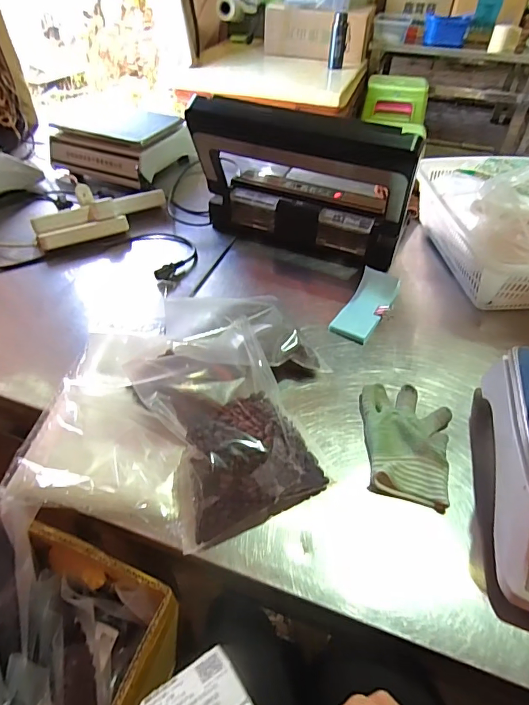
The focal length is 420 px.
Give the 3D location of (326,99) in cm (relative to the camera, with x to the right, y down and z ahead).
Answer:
(26.1, -106.8, 178.9)

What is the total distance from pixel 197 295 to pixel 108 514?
38.8cm

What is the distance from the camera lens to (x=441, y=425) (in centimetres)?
55.4

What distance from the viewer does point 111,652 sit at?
49.5 cm

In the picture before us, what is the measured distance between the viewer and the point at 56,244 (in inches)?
31.92

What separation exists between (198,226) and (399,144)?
17.18 inches

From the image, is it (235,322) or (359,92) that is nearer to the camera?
(235,322)

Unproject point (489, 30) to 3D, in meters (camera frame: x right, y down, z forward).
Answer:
(1.056, -1.516, 1.992)

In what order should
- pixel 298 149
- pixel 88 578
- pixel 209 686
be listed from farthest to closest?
1. pixel 298 149
2. pixel 88 578
3. pixel 209 686

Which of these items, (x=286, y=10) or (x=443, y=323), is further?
(x=286, y=10)

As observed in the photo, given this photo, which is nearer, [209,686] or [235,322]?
[209,686]

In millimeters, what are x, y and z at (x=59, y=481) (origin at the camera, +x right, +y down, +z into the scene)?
(-231, 145, 477)

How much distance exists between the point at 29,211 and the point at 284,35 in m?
1.882

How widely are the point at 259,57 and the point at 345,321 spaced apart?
2173 mm

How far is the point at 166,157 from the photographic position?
105.8cm

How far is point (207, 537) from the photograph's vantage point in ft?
1.467

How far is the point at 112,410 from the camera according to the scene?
0.530 meters

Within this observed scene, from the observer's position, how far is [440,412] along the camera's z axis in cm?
56.2

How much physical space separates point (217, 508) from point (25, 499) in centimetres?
21.1

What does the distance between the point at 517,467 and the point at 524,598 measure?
0.395 ft

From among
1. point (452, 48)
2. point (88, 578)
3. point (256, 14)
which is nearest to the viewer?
point (88, 578)

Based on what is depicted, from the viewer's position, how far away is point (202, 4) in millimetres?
2283

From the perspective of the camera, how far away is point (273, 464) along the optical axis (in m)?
0.458
